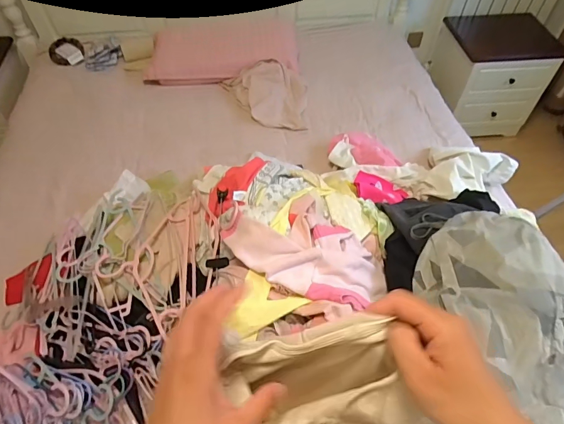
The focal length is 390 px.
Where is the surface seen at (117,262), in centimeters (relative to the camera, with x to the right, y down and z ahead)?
(-38.5, 11.7, 90.4)

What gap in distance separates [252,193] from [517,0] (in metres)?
1.906

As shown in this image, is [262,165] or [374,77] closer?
[262,165]

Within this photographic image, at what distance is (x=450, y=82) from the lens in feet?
6.751

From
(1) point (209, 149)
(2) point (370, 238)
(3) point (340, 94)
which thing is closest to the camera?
(2) point (370, 238)

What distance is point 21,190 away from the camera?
1.227 metres

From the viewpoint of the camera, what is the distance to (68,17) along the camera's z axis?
1.770 metres

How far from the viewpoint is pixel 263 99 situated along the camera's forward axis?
152.0 centimetres

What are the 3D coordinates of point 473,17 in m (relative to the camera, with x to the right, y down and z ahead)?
(0.982, -0.995, 1.983)

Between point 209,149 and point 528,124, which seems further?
point 528,124

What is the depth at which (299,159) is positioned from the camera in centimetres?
138.0

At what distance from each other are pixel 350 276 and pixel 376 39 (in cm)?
148.2

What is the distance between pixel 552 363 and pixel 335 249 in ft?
1.414

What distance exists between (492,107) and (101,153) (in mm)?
1806

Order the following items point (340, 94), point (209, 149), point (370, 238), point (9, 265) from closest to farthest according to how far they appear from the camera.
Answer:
point (370, 238)
point (9, 265)
point (209, 149)
point (340, 94)

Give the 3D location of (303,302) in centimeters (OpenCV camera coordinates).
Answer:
(4.1, 16.9, 72.8)

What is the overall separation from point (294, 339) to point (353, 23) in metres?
1.847

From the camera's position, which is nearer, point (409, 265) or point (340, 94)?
point (409, 265)

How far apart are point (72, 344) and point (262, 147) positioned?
871 millimetres

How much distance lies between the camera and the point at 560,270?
29.21 inches

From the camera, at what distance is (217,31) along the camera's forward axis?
5.656 feet

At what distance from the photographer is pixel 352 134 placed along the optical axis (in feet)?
4.511

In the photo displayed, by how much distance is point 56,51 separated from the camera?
168.0cm
